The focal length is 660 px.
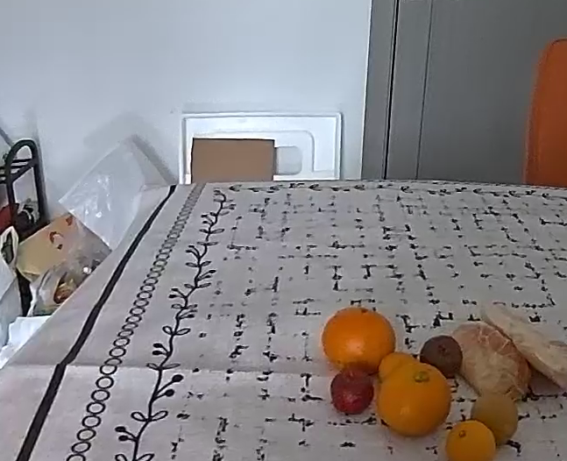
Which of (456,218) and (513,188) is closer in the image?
(456,218)

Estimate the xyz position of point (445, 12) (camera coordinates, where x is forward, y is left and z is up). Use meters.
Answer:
(1.771, -0.439, 0.639)

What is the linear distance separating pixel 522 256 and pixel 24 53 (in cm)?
177.8

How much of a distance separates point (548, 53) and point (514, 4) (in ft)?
3.18

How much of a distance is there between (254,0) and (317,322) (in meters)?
1.55

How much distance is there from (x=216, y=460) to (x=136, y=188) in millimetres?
1521

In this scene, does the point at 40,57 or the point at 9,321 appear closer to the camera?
the point at 9,321

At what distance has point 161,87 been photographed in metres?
1.90

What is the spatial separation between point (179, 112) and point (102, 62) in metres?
0.29

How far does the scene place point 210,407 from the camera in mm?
353

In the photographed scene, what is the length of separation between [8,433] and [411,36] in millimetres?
1692

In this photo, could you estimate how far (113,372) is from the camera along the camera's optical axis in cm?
37.9

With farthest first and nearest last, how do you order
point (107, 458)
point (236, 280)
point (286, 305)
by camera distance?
1. point (236, 280)
2. point (286, 305)
3. point (107, 458)

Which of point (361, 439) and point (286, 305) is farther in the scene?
point (286, 305)

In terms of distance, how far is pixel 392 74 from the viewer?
1847mm

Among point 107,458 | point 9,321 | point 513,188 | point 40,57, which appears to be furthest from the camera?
point 40,57

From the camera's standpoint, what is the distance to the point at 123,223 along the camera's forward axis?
5.845 ft

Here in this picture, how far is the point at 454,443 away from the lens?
11.72 inches

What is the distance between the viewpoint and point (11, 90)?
1.91 metres

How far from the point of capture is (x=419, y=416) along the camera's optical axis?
1.037 feet

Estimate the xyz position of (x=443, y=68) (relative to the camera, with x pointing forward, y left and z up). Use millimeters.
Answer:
(1830, -450, 481)

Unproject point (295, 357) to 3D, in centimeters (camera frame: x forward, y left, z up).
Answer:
(39.6, -0.7, -7.7)

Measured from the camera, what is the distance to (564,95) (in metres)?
0.88
